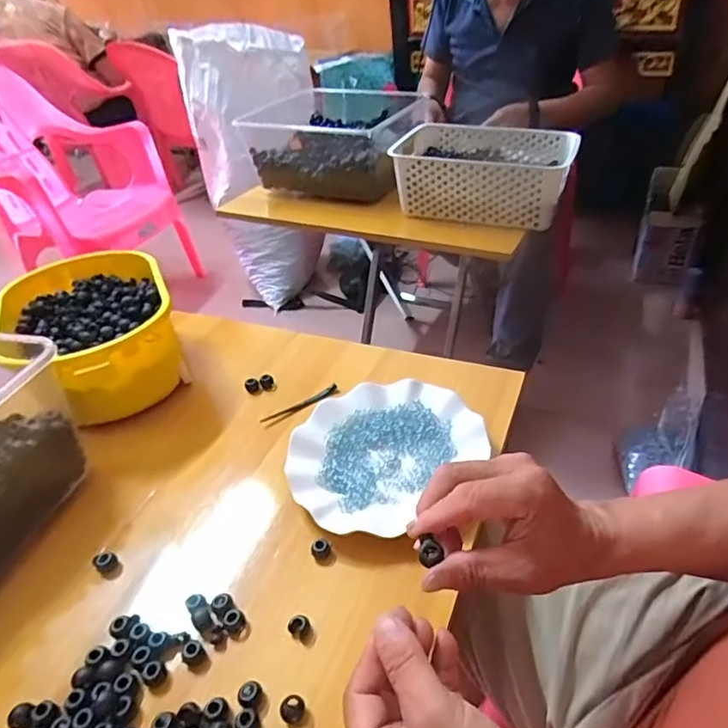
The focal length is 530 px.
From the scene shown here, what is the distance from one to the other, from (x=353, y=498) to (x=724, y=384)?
3.299ft

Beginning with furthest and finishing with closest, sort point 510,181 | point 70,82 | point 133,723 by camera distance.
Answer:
point 70,82 > point 510,181 > point 133,723

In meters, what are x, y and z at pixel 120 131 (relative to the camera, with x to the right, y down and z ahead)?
(-0.754, -0.731, 1.803)

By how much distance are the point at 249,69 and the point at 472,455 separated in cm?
143.1

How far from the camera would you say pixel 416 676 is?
25.9 cm

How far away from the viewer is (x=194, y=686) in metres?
0.372

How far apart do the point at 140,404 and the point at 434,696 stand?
1.480 ft

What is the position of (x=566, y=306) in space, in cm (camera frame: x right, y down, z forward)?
(61.6, -17.1, 153.4)

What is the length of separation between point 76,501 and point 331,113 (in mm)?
1164

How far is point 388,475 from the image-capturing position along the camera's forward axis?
0.487m

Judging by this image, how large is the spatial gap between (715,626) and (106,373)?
1.900 ft

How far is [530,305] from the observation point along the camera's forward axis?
1.516 m

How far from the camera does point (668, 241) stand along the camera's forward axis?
1616mm

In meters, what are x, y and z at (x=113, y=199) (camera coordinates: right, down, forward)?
(-0.787, -0.523, 1.825)

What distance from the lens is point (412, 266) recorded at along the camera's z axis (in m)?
1.838

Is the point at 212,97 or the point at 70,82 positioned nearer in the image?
the point at 212,97

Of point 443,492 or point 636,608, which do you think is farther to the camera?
point 636,608

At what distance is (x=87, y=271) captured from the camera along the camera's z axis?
712 millimetres

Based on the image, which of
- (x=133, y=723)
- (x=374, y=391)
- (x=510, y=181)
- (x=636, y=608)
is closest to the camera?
(x=133, y=723)

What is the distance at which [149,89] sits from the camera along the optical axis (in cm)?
236.6

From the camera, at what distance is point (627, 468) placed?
3.341 ft

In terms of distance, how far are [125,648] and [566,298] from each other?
56.79 inches

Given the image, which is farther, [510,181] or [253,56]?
[253,56]
